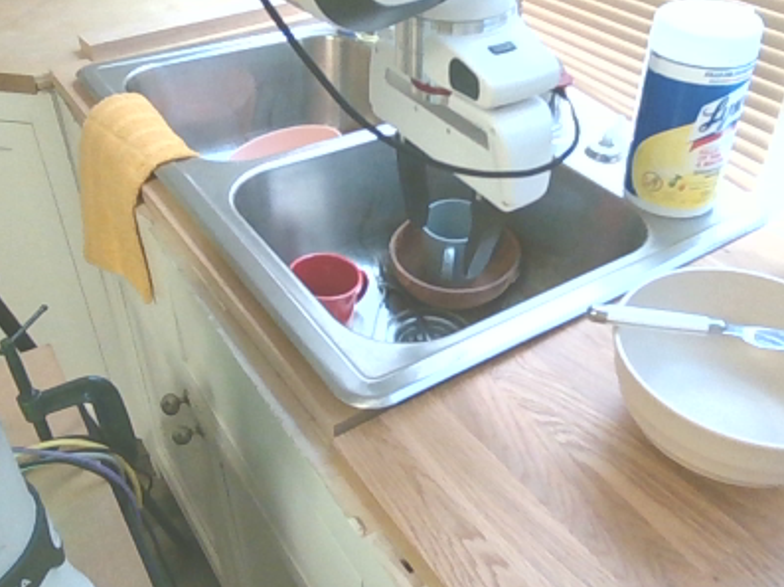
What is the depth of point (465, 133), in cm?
57.3
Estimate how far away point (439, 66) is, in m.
0.538
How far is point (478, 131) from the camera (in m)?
0.561
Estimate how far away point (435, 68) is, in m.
0.541
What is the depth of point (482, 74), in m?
0.513
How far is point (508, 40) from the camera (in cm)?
53.5
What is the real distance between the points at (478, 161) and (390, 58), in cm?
12.8
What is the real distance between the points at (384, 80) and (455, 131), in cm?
10.3
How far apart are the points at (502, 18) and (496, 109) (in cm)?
6.5
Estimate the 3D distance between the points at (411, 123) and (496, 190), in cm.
11.3
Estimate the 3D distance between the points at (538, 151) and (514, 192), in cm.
3.3
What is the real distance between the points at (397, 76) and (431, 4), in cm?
15.8
